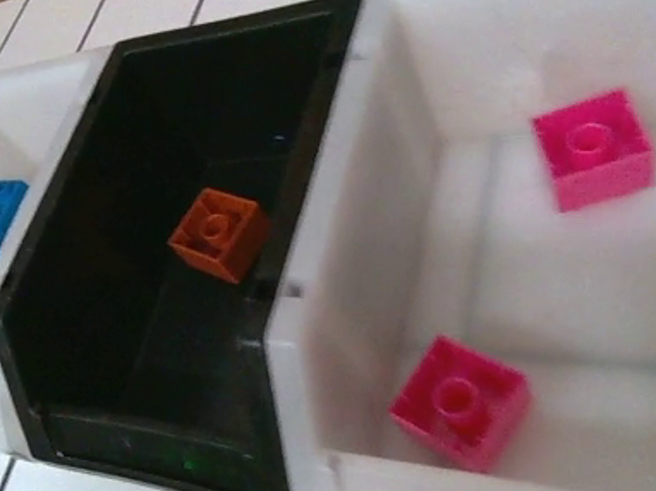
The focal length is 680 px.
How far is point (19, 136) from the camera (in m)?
0.378
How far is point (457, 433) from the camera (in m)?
0.211
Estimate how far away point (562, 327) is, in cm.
22.8
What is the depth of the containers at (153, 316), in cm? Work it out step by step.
Actual size ≈ 18.1 cm
Opposite edges: (132, 477), (193, 28)
Size in pixels = √((193 - 132)² + (477 - 28)²) = 453 px
Depth = focal length × actual size / size in pixels = 680 × 18.1 / 453 = 27.2 cm
